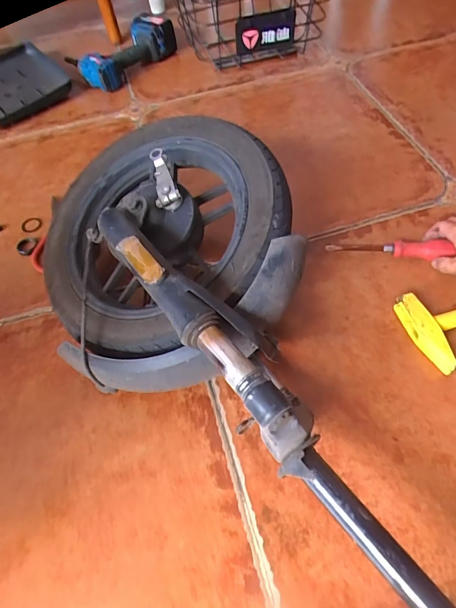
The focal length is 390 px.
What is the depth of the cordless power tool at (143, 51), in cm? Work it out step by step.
Edges: (82, 77), (173, 26)
Real size across the line of sight ≈ 25.7 cm
Size in pixels = sqrt((173 - 82)^2 + (77 - 26)^2) = 104 px
Distance = focal length * real size / size in pixels = 390 * 25.7 / 104 = 96.4 cm
